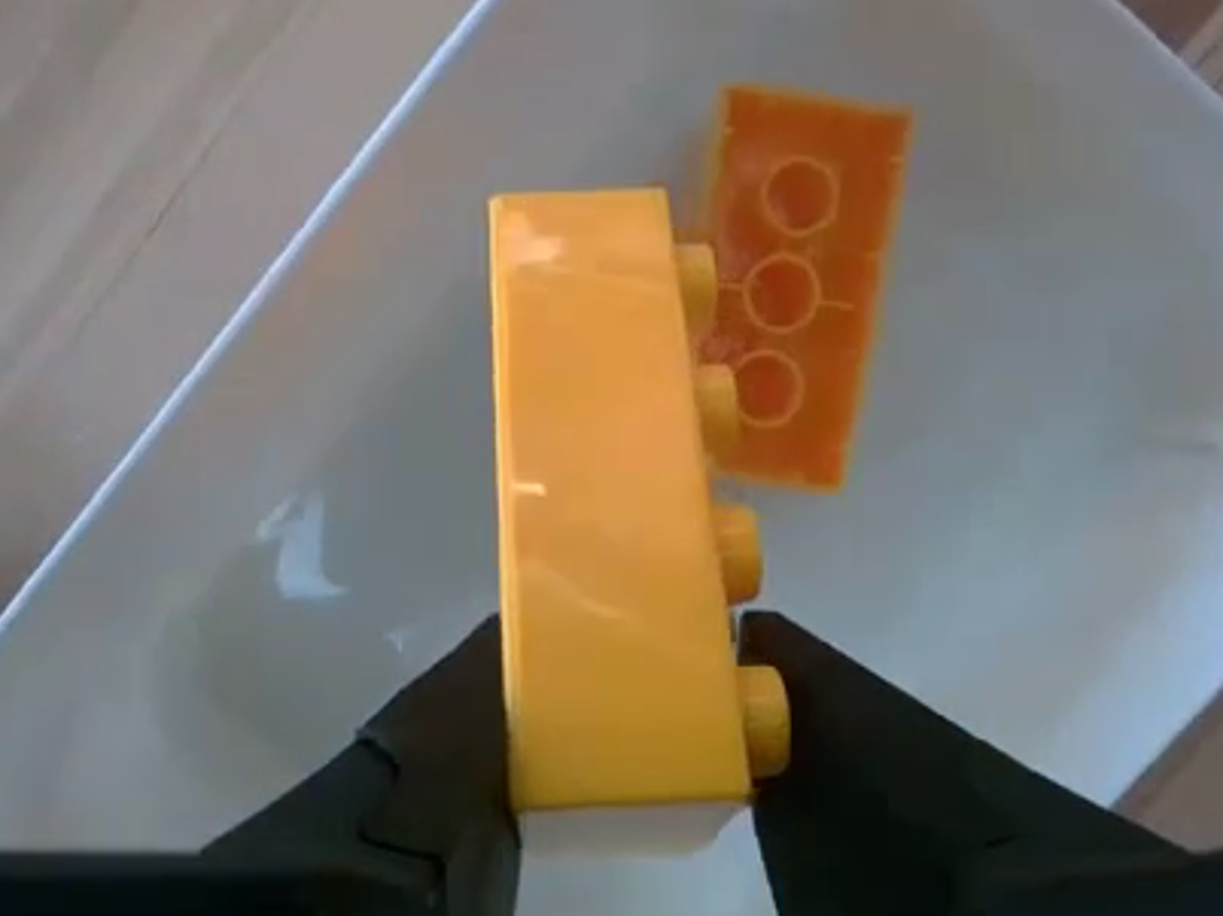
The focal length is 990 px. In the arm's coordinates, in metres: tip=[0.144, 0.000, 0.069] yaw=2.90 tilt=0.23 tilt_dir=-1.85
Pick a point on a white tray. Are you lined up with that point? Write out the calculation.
White tray: pixel (1194, 397)
Going straight down, the gripper lands at: (646, 665)
Offset right in the image: about 0.116 m
Offset up in the image: about 0.027 m
Image right, in the arm's axes = (cos(yaw), sin(yaw)) = (cos(2.90), sin(2.90)) = (-0.971, 0.239)
Image up, in the arm's axes = (-sin(yaw), cos(yaw)) = (-0.239, -0.971)
Move = offset right * image right + offset up * image up = 0.116 * (-0.971, 0.239) + 0.027 * (-0.239, -0.971) = (-0.119, 0.002) m
Target = tip + move = (0.144, 0.000) + (-0.119, 0.002) = (0.025, 0.002) m
Distance to move = sqrt((-0.119)^2 + 0.002^2) = 0.119 m
Lined up (within 0.02 m)? 0.119 >= 0.02, so no
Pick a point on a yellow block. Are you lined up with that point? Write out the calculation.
Yellow block: pixel (631, 561)
Going straight down, the gripper lands at: (646, 665)
Offset right in the image: about -0.003 m
Offset up in the image: about 0.016 m
Image right, in the arm's axes = (cos(yaw), sin(yaw)) = (cos(2.90), sin(2.90)) = (-0.971, 0.239)
Image up, in the arm's axes = (-sin(yaw), cos(yaw)) = (-0.239, -0.971)
Move = offset right * image right + offset up * image up = -0.003 * (-0.971, 0.239) + 0.016 * (-0.239, -0.971) = (-0.001, -0.016) m
Target = tip + move = (0.144, 0.000) + (-0.001, -0.016) = (0.143, -0.016) m
Distance to move = sqrt((-0.001)^2 + (-0.016)^2) = 0.016 m
Lined up (within 0.02 m)? 0.016 < 0.02, so yes
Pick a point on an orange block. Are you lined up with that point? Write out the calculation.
Orange block: pixel (807, 162)
Going straight down, the gripper lands at: (646, 665)
Offset right in the image: about 0.033 m
Offset up in the image: about 0.067 m
Image right, in the arm's axes = (cos(yaw), sin(yaw)) = (cos(2.90), sin(2.90)) = (-0.971, 0.239)
Image up, in the arm's axes = (-sin(yaw), cos(yaw)) = (-0.239, -0.971)
Move = offset right * image right + offset up * image up = 0.033 * (-0.971, 0.239) + 0.067 * (-0.239, -0.971) = (-0.048, -0.057) m
Target = tip + move = (0.144, 0.000) + (-0.048, -0.057) = (0.096, -0.057) m
Distance to move = sqrt((-0.048)^2 + (-0.057)^2) = 0.075 m
Lined up (within 0.02 m)? 0.075 >= 0.02, so no
